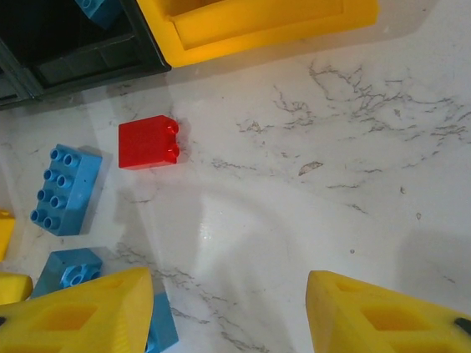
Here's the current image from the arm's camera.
[request] If the red lego at (147, 140) stays put and the blue brick at (69, 269) is nudged sideways toward it, is the blue brick at (69, 269) nudged left or right?
[reply] right
[request] Which direction in the picture, left or right, would the blue brick at (69, 269) travel if it were pushed directly away from the gripper?
[reply] left
[request] Scanning the photo from top to bottom, do you reach the blue brick at (69, 269) before the studs-up blue lego at (63, 196)?
[reply] no
[request] Which way, right or left, would I slide the gripper in a photo edit to move it toward the studs-up blue lego at (63, 196)?
[reply] left
